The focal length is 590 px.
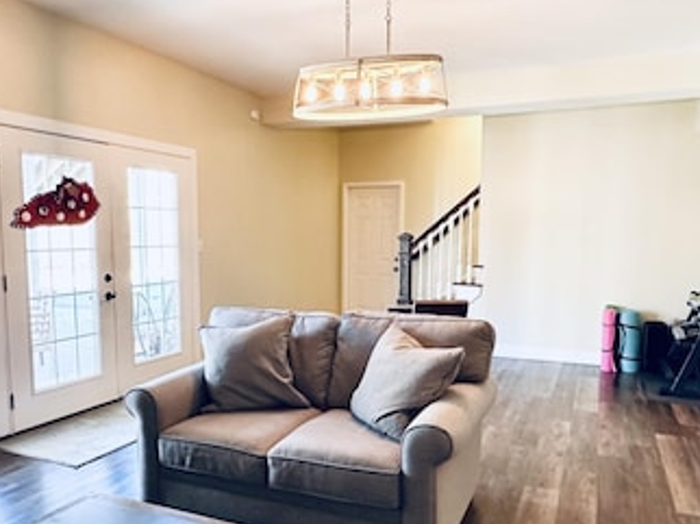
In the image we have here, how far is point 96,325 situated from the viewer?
4442 millimetres

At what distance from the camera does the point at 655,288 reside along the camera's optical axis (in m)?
5.77

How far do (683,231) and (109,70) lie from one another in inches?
208

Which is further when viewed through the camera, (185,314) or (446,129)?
(446,129)

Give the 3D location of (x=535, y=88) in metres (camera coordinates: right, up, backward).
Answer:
(1.65, 1.52, -5.31)

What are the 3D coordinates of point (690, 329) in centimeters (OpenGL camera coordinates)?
(301, -61, -514)

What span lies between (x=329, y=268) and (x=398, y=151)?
1.85 metres

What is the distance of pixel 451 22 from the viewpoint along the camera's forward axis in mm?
4257

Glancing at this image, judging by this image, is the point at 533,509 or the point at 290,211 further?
the point at 290,211

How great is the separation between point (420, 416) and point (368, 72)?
186cm

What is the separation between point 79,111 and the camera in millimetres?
4253

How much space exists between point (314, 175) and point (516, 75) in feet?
9.82

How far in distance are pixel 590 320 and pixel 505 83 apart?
2.53 m

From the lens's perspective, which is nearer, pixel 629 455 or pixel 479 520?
pixel 479 520

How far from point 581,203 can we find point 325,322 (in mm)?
3990

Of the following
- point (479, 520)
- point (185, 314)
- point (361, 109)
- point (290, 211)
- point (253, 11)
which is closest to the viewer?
point (479, 520)

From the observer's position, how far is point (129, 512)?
1.91 m

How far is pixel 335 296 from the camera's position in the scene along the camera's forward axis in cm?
823

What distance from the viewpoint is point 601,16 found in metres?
4.09

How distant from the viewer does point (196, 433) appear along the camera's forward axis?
2.54 meters

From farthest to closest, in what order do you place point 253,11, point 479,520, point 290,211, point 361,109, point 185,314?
point 290,211 → point 185,314 → point 253,11 → point 361,109 → point 479,520

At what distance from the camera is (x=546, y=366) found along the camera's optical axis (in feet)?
19.3

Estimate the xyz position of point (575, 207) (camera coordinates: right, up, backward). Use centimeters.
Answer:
(230, 54, -603)
